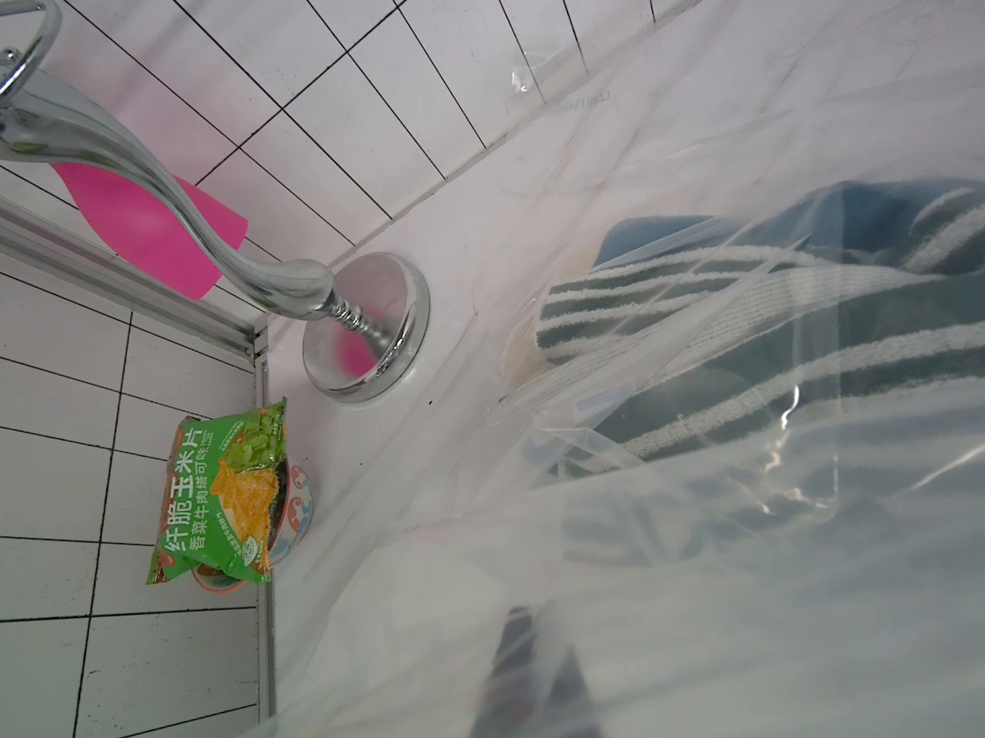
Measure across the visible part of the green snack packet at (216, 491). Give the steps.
Actual size ≈ 9.2 cm
Edge pixels: (166, 482), (283, 503)
Apparent size = √((283 − 166)² + (503 − 482)²) = 119 px
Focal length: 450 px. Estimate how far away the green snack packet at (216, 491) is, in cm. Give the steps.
Depth = focal length × actual size / apparent size = 450 × 9.2 / 119 = 34.8 cm
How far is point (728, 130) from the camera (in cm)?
34.5
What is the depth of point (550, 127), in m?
0.426
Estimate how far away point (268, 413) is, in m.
0.365
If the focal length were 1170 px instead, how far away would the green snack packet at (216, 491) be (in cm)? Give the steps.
Depth = focal length × actual size / apparent size = 1170 × 9.2 / 119 = 90.5 cm
